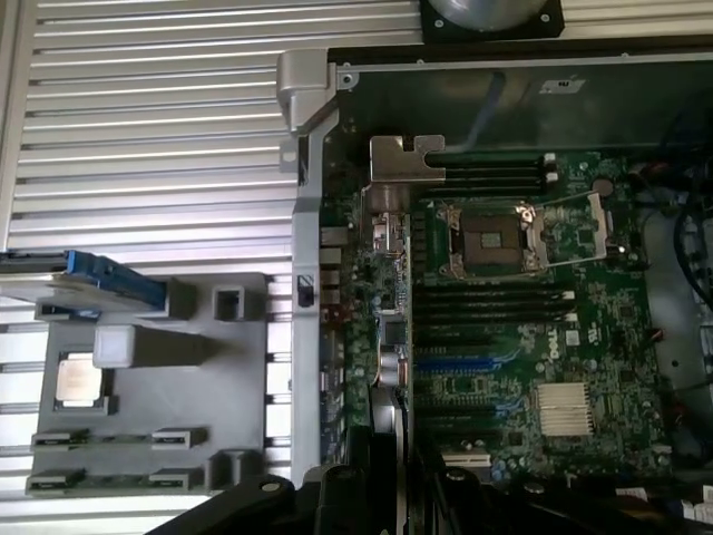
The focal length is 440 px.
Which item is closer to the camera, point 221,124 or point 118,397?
point 118,397

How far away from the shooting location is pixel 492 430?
39.1 centimetres

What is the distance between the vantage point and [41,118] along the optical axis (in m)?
0.492

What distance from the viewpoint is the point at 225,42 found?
19.81 inches

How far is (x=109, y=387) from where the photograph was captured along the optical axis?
421 millimetres

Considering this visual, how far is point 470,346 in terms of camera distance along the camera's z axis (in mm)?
408

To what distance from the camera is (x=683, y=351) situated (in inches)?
15.82

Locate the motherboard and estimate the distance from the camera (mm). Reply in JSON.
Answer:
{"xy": [501, 333], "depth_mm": 410}

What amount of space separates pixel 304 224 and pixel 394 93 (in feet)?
0.453

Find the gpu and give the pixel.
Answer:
(387,324)

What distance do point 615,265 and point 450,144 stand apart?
19.8 centimetres

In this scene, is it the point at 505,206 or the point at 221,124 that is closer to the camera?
the point at 505,206

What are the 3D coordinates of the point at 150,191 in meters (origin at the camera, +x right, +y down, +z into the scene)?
(-0.220, -0.088, 0.470)

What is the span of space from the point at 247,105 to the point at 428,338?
318mm

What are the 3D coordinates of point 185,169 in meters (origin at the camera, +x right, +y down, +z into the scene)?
(-0.184, -0.112, 0.474)

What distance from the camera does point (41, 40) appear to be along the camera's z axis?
1.695ft

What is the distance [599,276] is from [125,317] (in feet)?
1.528

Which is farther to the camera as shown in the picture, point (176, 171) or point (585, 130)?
point (176, 171)

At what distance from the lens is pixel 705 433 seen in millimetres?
386
